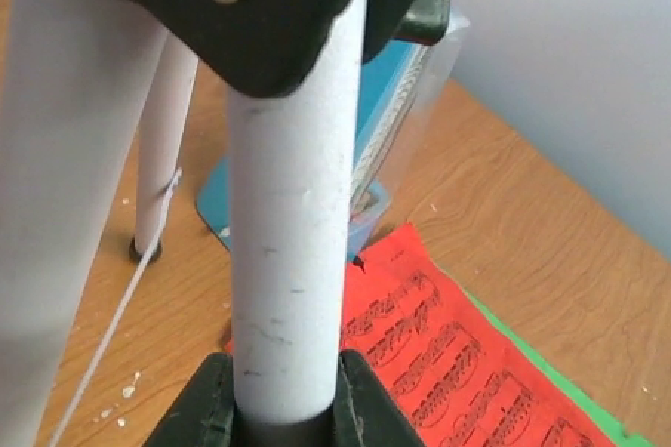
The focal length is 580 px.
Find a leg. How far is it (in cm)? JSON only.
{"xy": [289, 144], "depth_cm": 5.8}
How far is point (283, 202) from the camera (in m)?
0.061
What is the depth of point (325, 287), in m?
0.067
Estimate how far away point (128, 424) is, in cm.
29.1
